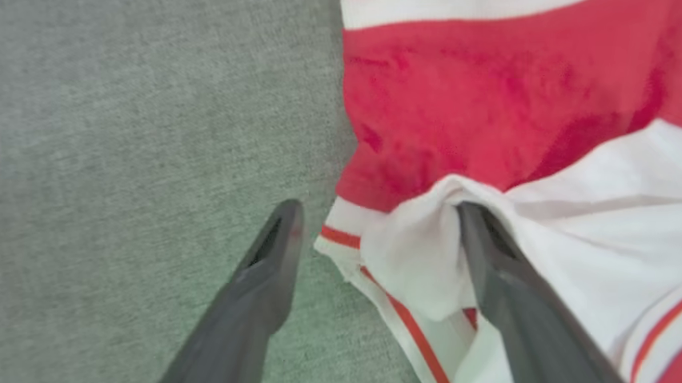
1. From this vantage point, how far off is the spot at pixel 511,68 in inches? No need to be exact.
approximately 6 inches
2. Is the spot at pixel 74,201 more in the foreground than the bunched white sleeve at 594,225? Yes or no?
no
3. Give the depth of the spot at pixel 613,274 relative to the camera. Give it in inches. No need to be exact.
approximately 6 inches
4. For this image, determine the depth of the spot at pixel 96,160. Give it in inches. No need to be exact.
approximately 7 inches
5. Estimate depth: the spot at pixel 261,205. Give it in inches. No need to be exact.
approximately 6 inches
